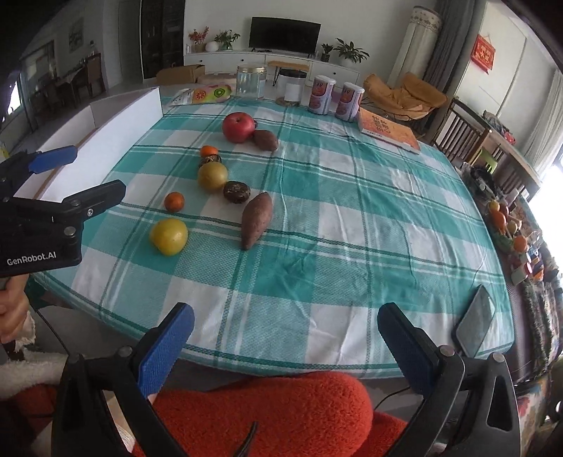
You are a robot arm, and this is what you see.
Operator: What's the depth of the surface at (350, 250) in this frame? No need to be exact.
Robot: 305 mm
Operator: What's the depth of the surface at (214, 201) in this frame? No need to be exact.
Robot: 320 mm
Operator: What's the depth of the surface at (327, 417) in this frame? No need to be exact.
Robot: 145 mm
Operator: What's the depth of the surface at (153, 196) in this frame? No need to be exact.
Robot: 311 mm
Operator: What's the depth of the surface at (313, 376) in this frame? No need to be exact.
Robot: 198 mm
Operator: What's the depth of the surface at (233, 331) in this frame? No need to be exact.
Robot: 221 mm
